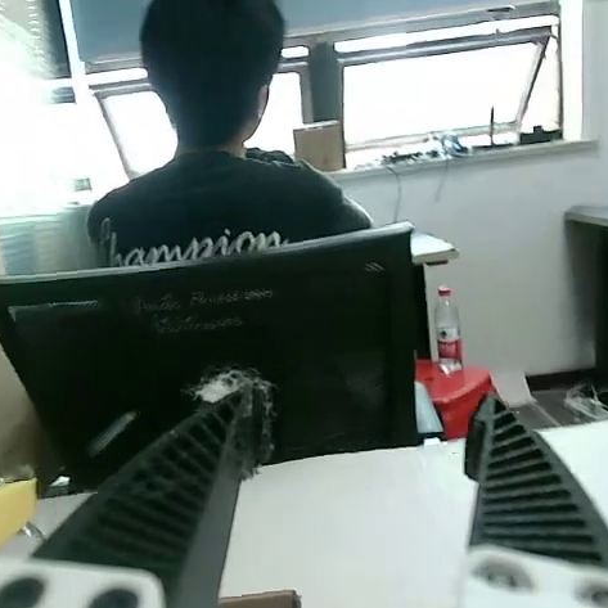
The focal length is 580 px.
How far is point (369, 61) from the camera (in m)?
2.029
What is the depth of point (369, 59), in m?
2.029
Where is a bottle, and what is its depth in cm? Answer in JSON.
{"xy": [447, 321], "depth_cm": 154.1}
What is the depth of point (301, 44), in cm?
198.3
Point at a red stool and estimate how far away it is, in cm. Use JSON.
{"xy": [462, 392], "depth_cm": 146.1}
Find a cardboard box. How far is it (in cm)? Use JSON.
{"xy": [319, 142], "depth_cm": 199.5}
